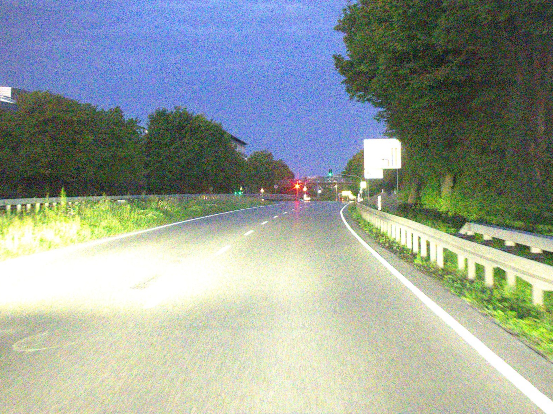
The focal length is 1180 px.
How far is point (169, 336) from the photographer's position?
39.3 feet

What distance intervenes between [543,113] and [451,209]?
1479cm

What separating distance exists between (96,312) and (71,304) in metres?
0.99

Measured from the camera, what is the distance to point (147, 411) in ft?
26.3

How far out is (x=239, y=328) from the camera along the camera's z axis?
499 inches

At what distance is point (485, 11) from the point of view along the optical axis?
21.4 m

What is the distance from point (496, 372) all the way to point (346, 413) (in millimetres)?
2235

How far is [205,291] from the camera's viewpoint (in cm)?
1703

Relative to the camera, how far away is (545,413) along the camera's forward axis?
8005mm

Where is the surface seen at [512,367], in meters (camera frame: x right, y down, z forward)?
(1.98, 1.34, 9.93)

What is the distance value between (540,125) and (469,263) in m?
4.30

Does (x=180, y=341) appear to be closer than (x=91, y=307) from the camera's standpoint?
Yes

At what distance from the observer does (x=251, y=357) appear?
10.4 m

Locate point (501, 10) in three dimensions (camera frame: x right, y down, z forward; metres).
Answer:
(3.96, -3.44, 20.79)

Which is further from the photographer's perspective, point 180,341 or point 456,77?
point 456,77

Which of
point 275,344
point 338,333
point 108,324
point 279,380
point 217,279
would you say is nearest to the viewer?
point 279,380

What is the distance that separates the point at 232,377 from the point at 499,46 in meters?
17.4

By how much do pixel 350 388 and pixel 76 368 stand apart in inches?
94.3

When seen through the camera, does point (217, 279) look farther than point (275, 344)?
Yes

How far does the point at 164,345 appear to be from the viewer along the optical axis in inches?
440

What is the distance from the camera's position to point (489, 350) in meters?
11.0

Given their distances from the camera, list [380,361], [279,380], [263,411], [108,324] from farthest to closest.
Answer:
[108,324] > [380,361] > [279,380] > [263,411]

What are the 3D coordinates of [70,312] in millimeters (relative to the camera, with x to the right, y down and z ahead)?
(-2429, 1240, 14022)
